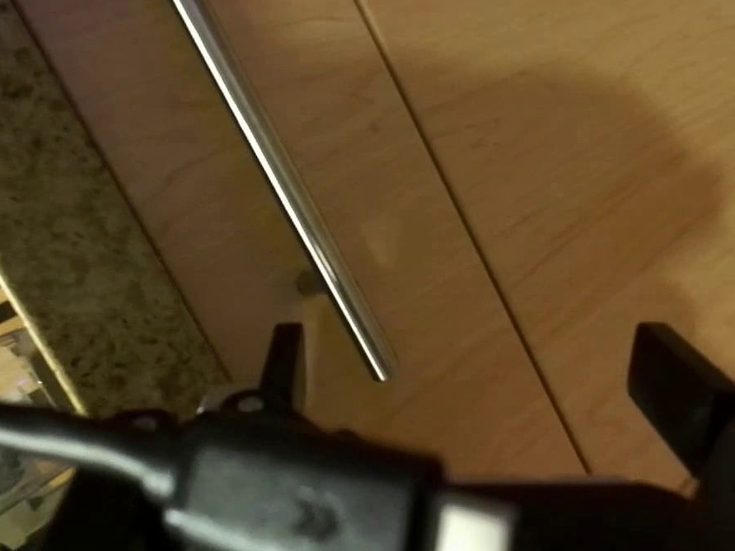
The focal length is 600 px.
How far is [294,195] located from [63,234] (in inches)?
2.78

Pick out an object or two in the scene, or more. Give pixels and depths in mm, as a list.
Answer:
- metal bar handle (285,184): 199 mm
- countertop (61,232): 167 mm

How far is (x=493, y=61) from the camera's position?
0.920 feet

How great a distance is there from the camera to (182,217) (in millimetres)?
202

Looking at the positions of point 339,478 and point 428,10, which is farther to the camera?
point 428,10

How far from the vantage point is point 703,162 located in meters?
0.34

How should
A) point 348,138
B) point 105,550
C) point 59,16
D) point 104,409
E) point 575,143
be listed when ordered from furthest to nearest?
point 575,143 → point 348,138 → point 59,16 → point 104,409 → point 105,550

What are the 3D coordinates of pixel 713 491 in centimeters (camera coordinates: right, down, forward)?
(4.9, 3.1, 8.7)

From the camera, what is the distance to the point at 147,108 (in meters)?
0.20

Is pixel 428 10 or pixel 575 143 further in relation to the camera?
pixel 575 143

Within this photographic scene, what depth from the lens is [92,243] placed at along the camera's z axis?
0.561 feet

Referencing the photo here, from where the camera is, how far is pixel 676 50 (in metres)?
0.34

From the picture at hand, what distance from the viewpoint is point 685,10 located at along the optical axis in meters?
0.35

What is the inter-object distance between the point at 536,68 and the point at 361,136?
4.12 inches

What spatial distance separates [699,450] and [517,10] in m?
0.23

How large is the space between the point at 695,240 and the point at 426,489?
303mm

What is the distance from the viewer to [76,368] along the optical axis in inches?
6.49

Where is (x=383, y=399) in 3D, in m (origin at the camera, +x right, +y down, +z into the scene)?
(0.006, 0.049, 0.237)
